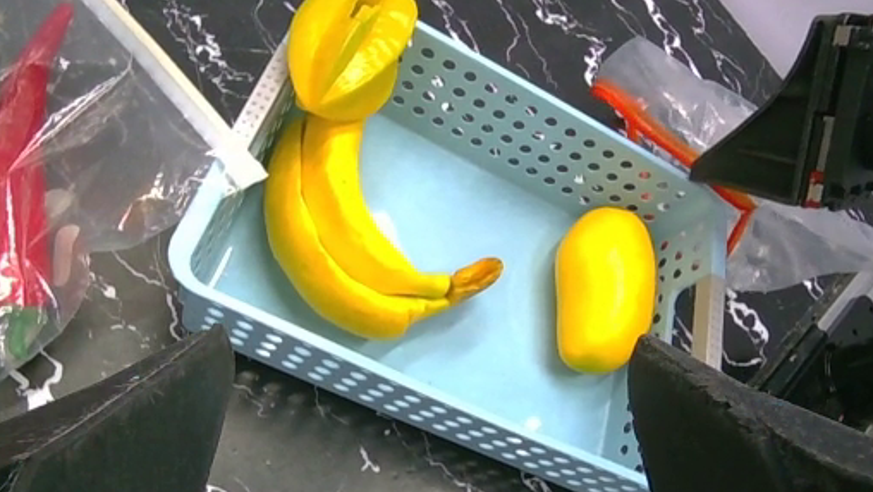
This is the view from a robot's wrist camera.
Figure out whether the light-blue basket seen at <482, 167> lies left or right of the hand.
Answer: right
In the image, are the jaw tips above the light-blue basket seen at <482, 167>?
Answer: no
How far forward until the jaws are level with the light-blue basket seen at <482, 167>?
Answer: about 27.6 centimeters
